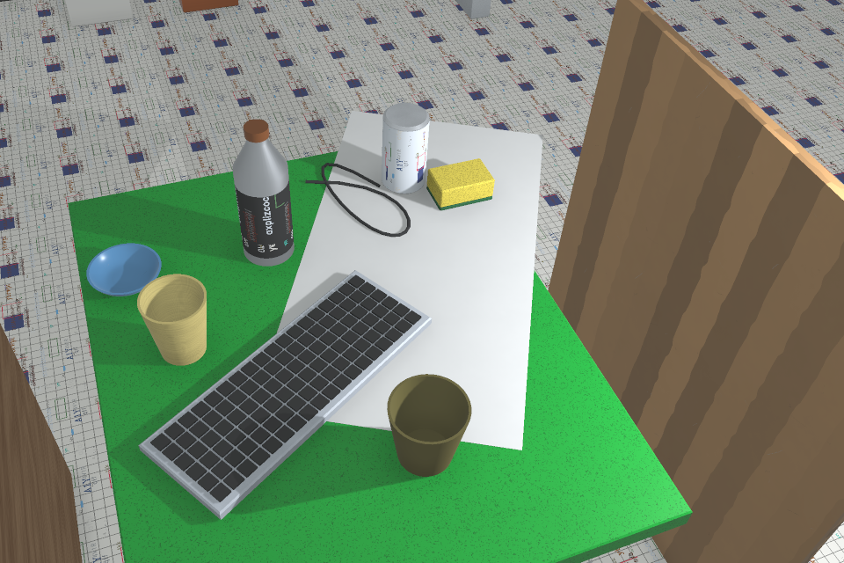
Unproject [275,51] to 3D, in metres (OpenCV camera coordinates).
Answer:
(-0.474, -0.745, 2.742)

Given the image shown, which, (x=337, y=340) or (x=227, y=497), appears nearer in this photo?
(x=227, y=497)

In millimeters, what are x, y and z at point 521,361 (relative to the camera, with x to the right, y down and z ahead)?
(124, 99, 1055)

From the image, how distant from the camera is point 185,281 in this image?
1.003 metres

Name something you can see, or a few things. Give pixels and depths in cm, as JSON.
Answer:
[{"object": "bowl", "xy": [123, 269], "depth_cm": 111.9}]

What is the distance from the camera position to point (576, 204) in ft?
5.291

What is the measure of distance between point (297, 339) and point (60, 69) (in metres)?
1.977

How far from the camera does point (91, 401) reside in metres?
1.780

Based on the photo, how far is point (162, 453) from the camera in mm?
921

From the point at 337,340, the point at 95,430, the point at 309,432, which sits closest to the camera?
the point at 309,432

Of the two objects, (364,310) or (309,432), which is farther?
(364,310)

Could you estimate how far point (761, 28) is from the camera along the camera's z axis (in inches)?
118.74

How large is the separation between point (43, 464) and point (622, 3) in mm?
1196

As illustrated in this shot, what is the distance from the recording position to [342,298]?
3.567 ft

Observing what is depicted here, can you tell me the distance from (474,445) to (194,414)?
0.319 metres

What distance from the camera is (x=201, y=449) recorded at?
0.924 meters

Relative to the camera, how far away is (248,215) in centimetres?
108.2

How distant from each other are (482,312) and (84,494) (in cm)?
97.3
